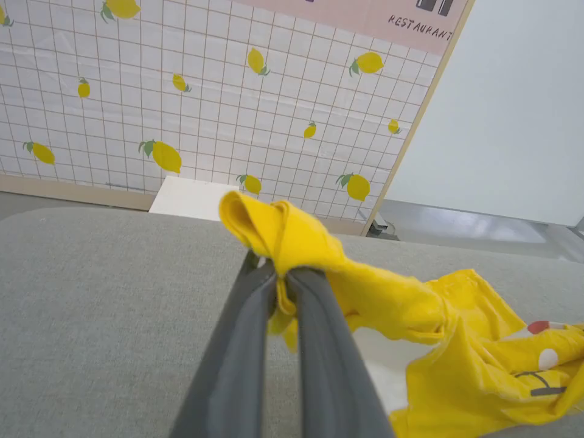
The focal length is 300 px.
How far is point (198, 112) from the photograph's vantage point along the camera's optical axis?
75.6 centimetres

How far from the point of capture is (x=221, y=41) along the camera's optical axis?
666 mm

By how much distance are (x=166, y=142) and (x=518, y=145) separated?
4.122ft

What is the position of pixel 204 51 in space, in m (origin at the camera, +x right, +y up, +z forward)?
(-0.207, 0.397, 0.672)

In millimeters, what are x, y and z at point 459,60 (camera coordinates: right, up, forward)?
(521, 494, 934)

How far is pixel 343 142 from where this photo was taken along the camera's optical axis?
86.1 cm

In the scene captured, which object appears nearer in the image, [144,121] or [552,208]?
[144,121]

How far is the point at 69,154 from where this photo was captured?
774 mm

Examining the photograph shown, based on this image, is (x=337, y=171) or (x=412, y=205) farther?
(x=412, y=205)

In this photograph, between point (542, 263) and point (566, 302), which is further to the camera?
point (542, 263)

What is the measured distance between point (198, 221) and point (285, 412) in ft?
0.858

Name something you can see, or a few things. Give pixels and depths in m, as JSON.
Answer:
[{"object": "lemon-print tiled panel", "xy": [155, 91], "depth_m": 0.710}]

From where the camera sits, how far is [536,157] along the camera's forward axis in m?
1.204

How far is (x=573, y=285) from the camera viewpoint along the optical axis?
1.666 feet

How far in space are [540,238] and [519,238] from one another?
16.2 centimetres

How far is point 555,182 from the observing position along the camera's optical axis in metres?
1.295

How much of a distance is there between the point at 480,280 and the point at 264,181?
2.067 ft

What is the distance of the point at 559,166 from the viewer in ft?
4.089
